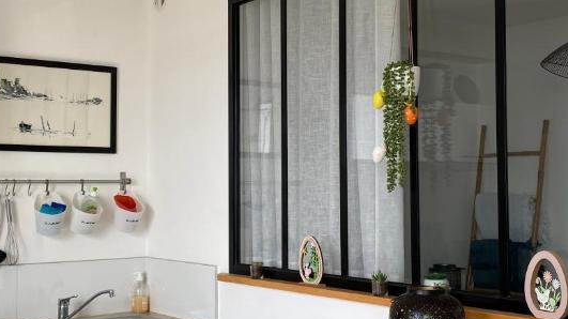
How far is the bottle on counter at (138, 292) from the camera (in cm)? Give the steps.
Edges: (140, 271), (140, 314)
Physical size ≈ 21.3 cm
Size in the image = 314 − 271 = 43 px
Focal length ≈ 840 px
Depth = focal length × physical size / size in the image = 840 × 21.3 / 43 = 416.1 cm
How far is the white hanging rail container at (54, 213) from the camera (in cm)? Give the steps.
Edges: (51, 191), (51, 236)
Physical size ≈ 20.9 cm
Size in the image = 236 − 191 = 45 px
Depth = focal length × physical size / size in the image = 840 × 20.9 / 45 = 390.1 cm
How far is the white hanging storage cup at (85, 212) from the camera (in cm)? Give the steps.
Edges: (87, 191), (87, 234)
Physical size ≈ 20.8 cm
Size in the image = 234 − 191 = 43 px
Depth = focal length × physical size / size in the image = 840 × 20.8 / 43 = 406.3 cm
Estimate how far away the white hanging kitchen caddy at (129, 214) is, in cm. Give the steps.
Edges: (128, 191), (128, 232)
Physical size ≈ 20.1 cm
Size in the image = 232 − 191 = 41 px
Depth = focal length × physical size / size in the image = 840 × 20.1 / 41 = 411.8 cm
